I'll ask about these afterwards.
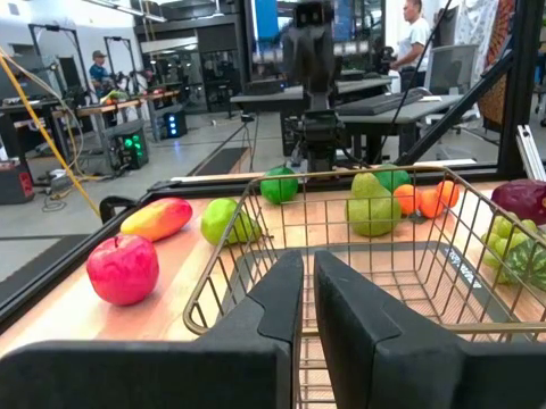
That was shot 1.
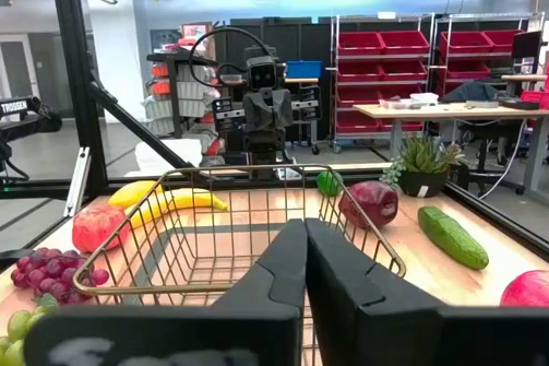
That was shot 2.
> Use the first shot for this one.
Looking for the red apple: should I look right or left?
left
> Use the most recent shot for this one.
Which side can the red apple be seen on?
right
